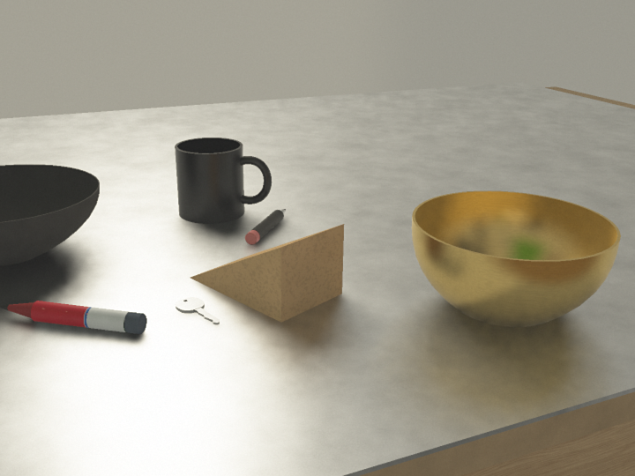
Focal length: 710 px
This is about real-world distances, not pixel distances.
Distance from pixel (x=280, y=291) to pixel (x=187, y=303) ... 93 mm
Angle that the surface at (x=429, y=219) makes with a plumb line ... 7°
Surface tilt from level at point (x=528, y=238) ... 64°
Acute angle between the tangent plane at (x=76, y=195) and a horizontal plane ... 54°
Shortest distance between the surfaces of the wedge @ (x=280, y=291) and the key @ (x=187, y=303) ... 25 mm
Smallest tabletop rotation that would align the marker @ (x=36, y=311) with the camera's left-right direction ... 12°
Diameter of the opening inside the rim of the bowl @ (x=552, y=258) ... 170 mm
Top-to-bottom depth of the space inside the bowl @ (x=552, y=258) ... 75 mm
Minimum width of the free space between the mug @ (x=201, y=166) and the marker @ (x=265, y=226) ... 19 mm
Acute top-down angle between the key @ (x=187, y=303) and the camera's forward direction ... 42°
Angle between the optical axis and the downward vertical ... 68°
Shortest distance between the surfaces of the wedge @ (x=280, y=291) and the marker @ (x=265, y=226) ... 27 mm
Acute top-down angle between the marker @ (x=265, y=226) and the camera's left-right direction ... 71°
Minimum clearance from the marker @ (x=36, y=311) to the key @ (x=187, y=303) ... 37 mm
